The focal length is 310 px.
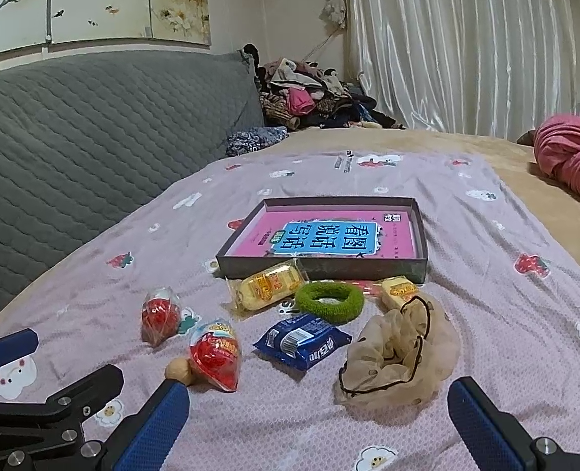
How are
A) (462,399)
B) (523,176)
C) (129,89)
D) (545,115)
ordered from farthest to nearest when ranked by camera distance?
(545,115)
(129,89)
(523,176)
(462,399)

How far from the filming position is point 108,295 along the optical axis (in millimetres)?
446

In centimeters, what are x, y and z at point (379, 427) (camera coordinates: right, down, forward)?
(6.8, 14.7, 20.1)

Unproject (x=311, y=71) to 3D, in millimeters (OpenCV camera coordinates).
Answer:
(131, -1231, 2102)

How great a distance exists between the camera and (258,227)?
600 mm

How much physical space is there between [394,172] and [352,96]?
1.660 metres

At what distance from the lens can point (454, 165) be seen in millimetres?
843

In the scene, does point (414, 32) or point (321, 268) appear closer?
point (321, 268)

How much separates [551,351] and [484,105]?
9.072 feet

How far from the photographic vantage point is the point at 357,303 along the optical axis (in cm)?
33.0

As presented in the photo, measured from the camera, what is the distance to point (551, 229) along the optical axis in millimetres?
468

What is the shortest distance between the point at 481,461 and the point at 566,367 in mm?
264

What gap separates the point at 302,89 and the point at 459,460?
7.022 ft

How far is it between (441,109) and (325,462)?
9.109 ft

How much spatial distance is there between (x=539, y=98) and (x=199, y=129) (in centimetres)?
289.4

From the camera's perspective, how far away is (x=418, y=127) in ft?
7.639

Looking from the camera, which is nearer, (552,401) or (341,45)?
(552,401)

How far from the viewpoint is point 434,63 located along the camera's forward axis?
2.162 meters

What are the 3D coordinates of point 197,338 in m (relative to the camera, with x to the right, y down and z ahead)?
(-0.088, 0.093, 0.273)

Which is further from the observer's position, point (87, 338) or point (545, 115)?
point (545, 115)

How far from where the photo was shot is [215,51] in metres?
1.802

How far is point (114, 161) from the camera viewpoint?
848 millimetres

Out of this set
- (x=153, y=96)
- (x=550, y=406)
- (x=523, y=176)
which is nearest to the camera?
(x=550, y=406)
